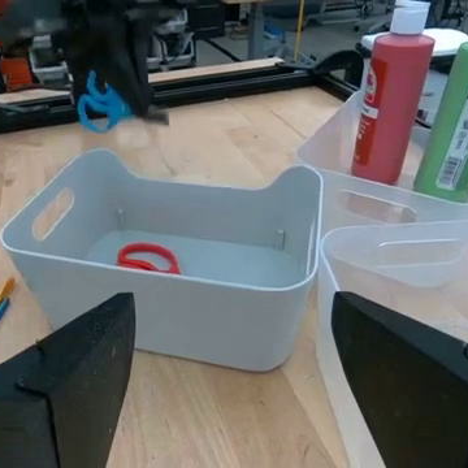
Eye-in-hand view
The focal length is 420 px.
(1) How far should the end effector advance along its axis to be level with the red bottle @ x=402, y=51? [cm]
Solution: Still 28.9 cm.
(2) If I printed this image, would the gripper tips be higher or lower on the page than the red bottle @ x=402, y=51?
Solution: In the image, the gripper tips appear lower than the red bottle @ x=402, y=51.
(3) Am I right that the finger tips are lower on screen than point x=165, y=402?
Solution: No.
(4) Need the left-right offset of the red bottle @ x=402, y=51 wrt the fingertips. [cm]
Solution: For the red bottle @ x=402, y=51: 16.6 cm to the right.
